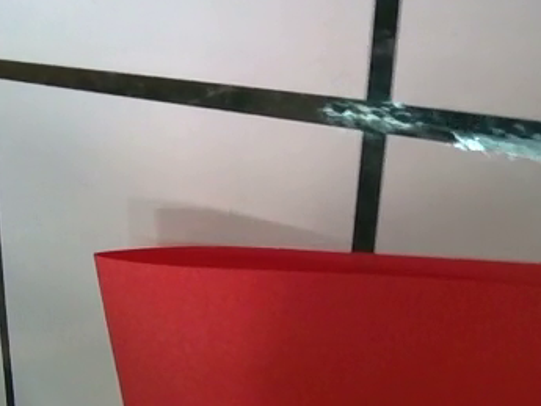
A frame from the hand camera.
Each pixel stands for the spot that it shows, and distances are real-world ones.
Measure the straight-line distance from pixel column 397, row 309 to pixel column 535, row 61.
roughly 0.036 meters
Which of these two is further from the camera: pixel column 256, row 264, pixel column 535, row 61?
Pixel column 256, row 264 is further away.
Which lies at a shorter distance from the camera: pixel column 14, row 246 or pixel column 232, row 303?
Pixel column 232, row 303 is closest.
From the camera, how far is pixel column 397, row 309?
Depth: 0.083 meters.
